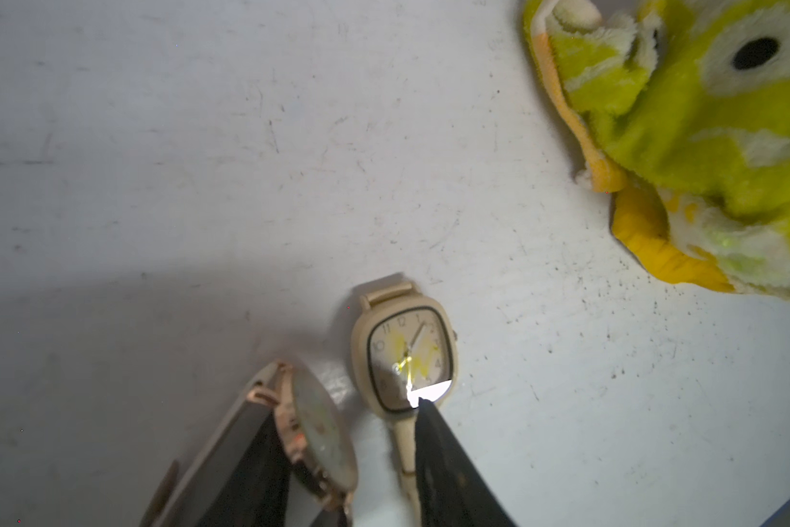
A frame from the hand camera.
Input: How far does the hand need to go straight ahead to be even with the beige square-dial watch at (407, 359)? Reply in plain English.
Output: 11 mm more.
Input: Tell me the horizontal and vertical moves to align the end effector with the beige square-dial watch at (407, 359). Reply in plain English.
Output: I'd say 17 mm to the right and 9 mm up.
